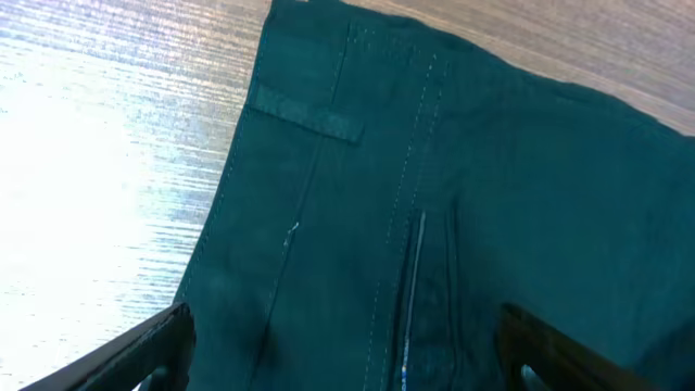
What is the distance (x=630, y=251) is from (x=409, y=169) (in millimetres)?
158

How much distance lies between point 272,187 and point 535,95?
6.76 inches

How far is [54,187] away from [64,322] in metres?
0.06

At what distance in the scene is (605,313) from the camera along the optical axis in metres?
0.21

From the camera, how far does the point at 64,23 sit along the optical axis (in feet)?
0.52

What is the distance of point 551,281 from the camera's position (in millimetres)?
203

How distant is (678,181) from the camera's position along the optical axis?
238 millimetres

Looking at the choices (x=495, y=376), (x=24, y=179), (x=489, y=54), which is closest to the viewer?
(x=24, y=179)

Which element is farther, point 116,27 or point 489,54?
point 489,54

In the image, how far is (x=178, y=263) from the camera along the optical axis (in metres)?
0.15

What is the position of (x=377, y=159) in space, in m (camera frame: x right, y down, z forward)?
(0.015, -0.020, 0.186)

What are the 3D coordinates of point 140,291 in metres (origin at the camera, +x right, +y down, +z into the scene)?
(-0.088, 0.040, 0.148)

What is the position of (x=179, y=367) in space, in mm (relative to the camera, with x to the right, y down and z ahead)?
(-42, 43, 87)

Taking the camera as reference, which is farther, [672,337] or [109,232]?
[672,337]

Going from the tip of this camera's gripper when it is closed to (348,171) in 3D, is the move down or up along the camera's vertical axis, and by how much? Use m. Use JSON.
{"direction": "up", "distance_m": 0.047}

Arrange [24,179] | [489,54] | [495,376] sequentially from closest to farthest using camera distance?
[24,179] < [495,376] < [489,54]

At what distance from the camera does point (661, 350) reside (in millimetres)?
215

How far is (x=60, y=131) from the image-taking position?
0.494 ft

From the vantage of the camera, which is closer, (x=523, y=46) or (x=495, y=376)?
(x=495, y=376)

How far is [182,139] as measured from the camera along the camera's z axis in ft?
0.54

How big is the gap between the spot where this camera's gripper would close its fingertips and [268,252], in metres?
0.08

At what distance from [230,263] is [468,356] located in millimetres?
128

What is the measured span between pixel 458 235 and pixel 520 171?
5.8cm

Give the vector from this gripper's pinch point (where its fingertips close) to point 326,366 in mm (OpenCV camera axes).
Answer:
(-9, 45, 66)

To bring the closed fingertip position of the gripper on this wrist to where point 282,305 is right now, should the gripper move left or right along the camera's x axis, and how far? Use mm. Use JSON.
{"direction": "left", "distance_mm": 29}

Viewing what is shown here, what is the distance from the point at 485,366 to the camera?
0.18 metres

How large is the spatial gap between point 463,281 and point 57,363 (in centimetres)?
18.4
